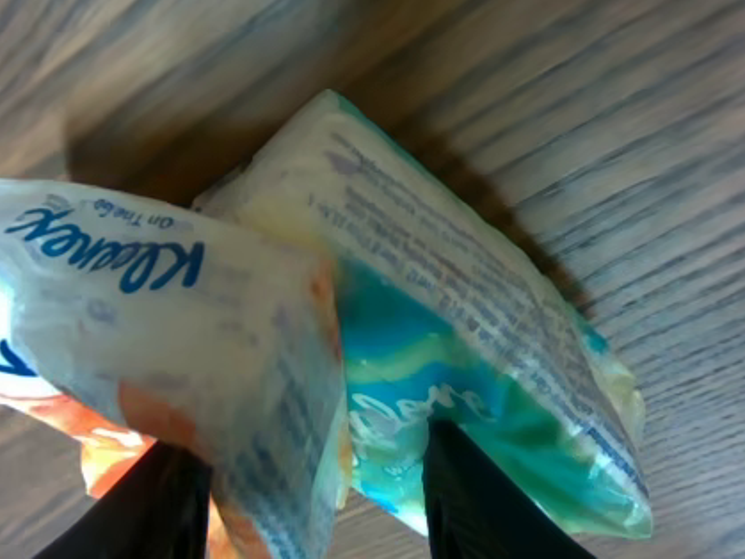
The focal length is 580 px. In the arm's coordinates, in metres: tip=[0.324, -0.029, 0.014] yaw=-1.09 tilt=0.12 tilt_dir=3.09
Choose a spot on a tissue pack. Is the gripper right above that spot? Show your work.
Tissue pack: at (109, 328)
Where the gripper would land: (331, 448)
Gap right in the image ≈ -0.029 m
Gap up in the image ≈ 0.030 m
Image right, in the arm's axes = (cos(yaw), sin(yaw)) = (cos(-1.09), sin(-1.09)) = (0.462, -0.887)
Image up, in the arm's axes = (-sin(yaw), cos(yaw)) = (0.887, 0.462)
Move = gap right × image right + gap up × image up = -0.029 × (0.462, -0.887) + 0.030 × (0.887, 0.462) = (0.013, 0.040) m
Target = tip + move = (0.324, -0.029) + (0.013, 0.040) = (0.337, 0.011) m
Length of the move = √(0.013² + 0.040²) = 0.042 m
Lined up (within 0.02 m)? 0.042 ≥ 0.02, so no
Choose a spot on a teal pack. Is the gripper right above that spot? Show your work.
Teal pack: at (480, 383)
Where the gripper would land: (331, 448)
Gap right in the image ≈ 0.022 m
Gap up in the image ≈ 0.017 m
Image right, in the arm's axes = (cos(yaw), sin(yaw)) = (cos(-1.09), sin(-1.09)) = (0.462, -0.887)
Image up, in the arm's axes = (-sin(yaw), cos(yaw)) = (0.887, 0.462)
Move = gap right × image right + gap up × image up = 0.022 × (0.462, -0.887) + 0.017 × (0.887, 0.462) = (0.025, -0.012) m
Target = tip + move = (0.324, -0.029) + (0.025, -0.012) = (0.349, -0.041) m
Length of the move = √(0.025² + (-0.012)²) = 0.028 m
Lined up (within 0.02 m)? 0.028 ≥ 0.02, so no
